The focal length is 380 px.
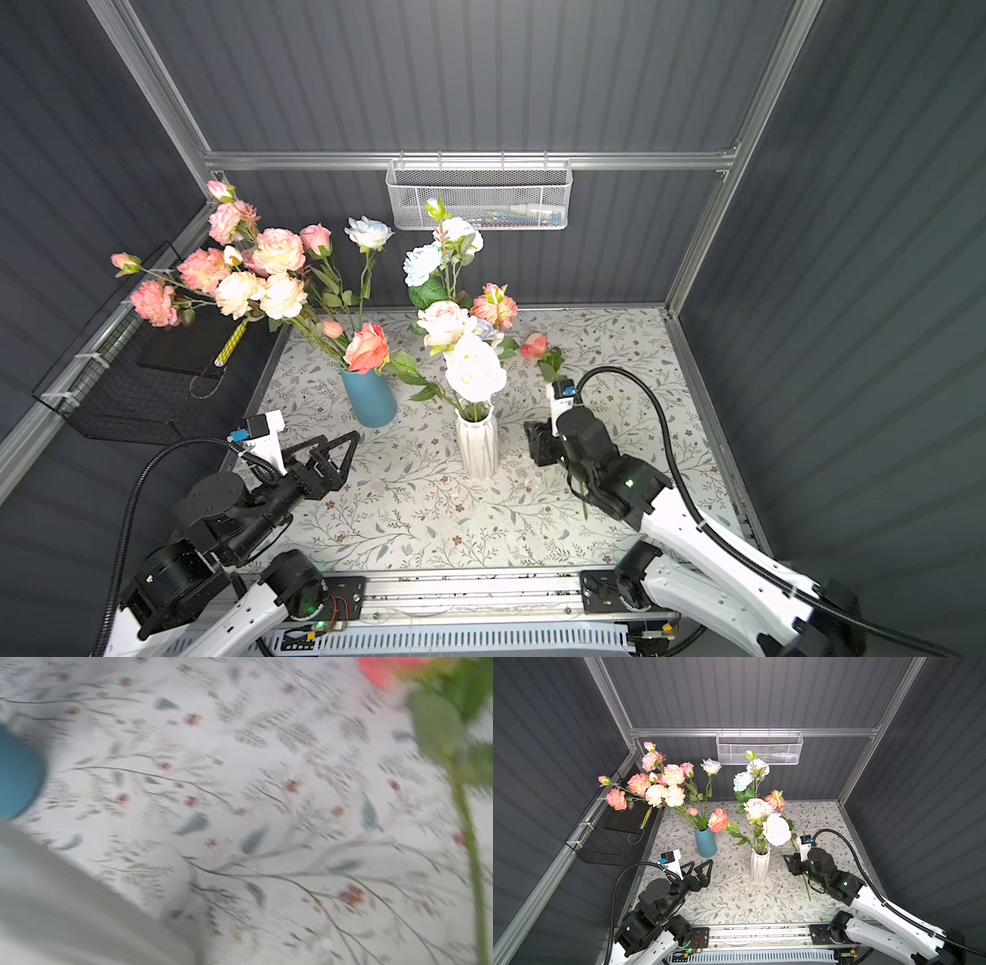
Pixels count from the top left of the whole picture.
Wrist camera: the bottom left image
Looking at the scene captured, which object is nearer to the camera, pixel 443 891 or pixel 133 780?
pixel 443 891

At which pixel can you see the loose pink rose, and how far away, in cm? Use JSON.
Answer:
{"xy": [478, 901], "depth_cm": 26.5}

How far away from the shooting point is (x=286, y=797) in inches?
13.47

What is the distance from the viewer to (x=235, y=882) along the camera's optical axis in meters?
0.32

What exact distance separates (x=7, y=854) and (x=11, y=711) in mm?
475

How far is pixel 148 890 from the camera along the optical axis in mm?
330

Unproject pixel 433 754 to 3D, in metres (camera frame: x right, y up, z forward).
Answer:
(0.154, 0.043, 0.323)

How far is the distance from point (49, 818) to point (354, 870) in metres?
0.31

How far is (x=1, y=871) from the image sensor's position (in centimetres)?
12.2

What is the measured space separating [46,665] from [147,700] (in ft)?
0.68

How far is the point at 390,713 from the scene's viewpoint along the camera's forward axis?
0.36 m

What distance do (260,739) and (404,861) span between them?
17.3cm

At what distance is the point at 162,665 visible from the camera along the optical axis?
47.7 centimetres

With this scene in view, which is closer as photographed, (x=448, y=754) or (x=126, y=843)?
(x=448, y=754)

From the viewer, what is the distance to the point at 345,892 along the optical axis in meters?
0.29

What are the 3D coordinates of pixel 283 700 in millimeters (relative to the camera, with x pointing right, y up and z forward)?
(37, 106, 399)

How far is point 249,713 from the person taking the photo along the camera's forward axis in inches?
15.81

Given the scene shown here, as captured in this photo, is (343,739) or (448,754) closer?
(448,754)
